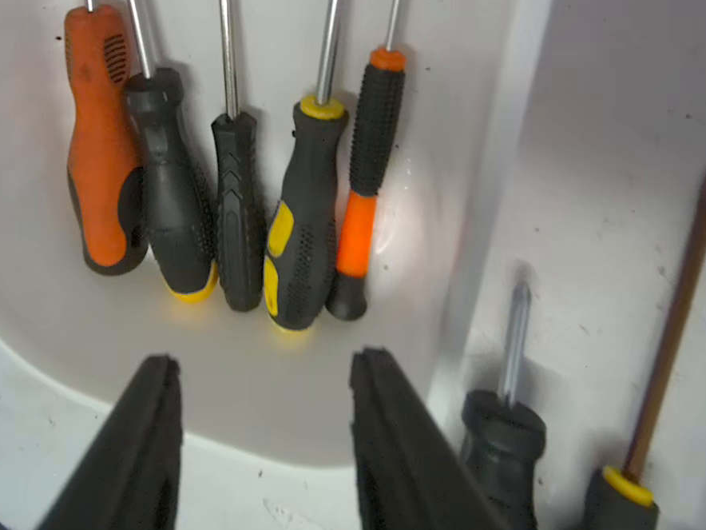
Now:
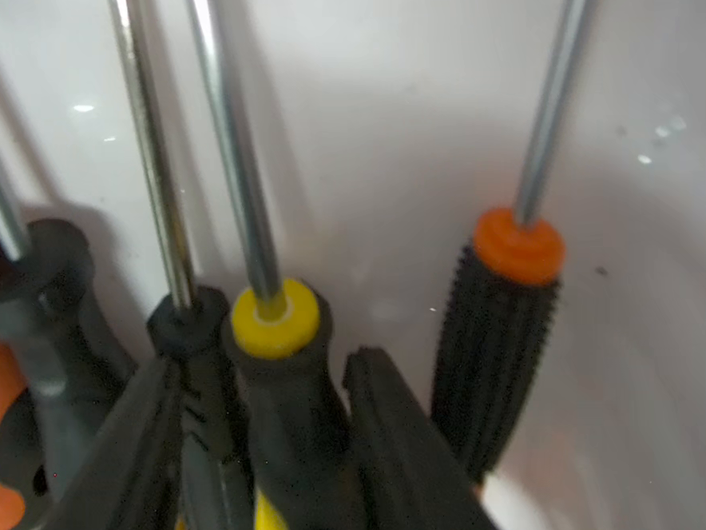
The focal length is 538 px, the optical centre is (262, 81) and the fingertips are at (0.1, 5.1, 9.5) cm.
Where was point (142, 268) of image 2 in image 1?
[206, 100]
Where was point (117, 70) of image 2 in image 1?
out of view
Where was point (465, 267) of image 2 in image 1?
[367, 72]
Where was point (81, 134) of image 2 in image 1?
[185, 18]
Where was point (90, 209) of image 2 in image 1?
[182, 63]
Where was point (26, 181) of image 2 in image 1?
[152, 43]
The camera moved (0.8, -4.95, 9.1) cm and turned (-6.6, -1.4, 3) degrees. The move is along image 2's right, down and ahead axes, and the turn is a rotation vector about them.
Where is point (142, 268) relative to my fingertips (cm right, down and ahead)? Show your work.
Same point in image 1: (206, 100)
Lens distortion: small
Corrected for the turn = (206, 100) rotated by (6.6, 1.4, -3) degrees = (219, 41)
Parallax in y = 41 − 268 = -227 px
Pixels from centre = 41 − 81 = -40 px
Depth = (focal length × move down − pixels from centre × move ahead) ÷ parallax = (538 × (-4.95) − (-40) × 9.1) ÷ (-227) = (-2663.1 − (-364)) ÷ (-227) = -2299.1 ÷ (-227) = 10.1 cm
Right of the camera ≈ -2.3 cm
Down from the camera ≈ 3.3 cm
From the fingertips = (right, down, depth) − fingertips = (-2.3, 3.3, 10.1) − (0.1, 5.1, 9.5) = (-2.4, -1.8, 0.6) cm
Is that point where the fingertips would close? maybe
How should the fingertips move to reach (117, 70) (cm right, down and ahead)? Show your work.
Same point in image 1: out of view, so can't triangulate
Estimated depth ≈ 8.4 cm
Right of the camera = (x − centre x) × depth ÷ focal length = (117 − 262) × 8.4 ÷ 538 = -2.3 cm
Down from the camera = (y − centre y) × depth ÷ focal length = (70 − 81) × 8.4 ÷ 538 = -0.2 cm
From the fingertips = (right, down, depth) − fingertips = (-2.3, -0.2, 8.4) − (0.1, 5.1, 9.5) = (-2.4, -5.3, -1.1) cm
Is that point where the fingertips would close? no
